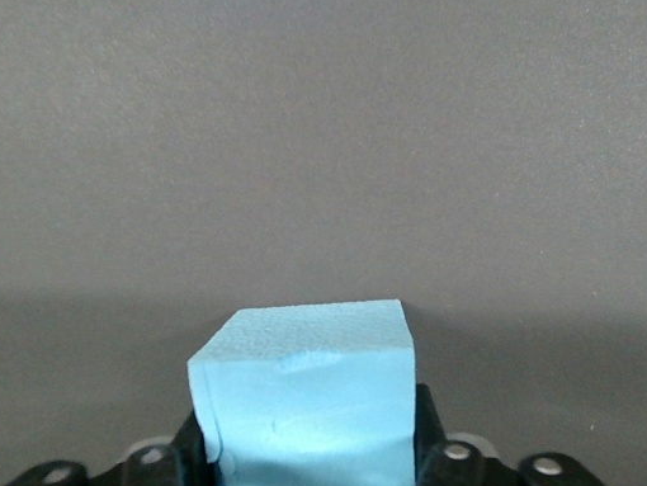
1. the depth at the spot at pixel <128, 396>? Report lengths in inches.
~7.3 in.
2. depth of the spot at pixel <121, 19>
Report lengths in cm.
~17.8 cm.
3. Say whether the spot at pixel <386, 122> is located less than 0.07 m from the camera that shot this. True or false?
False.
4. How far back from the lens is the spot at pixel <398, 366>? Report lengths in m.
~0.124 m.
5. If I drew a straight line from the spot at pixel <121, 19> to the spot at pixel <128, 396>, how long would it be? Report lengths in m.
~0.137 m.
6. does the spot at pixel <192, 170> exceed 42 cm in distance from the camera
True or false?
False.
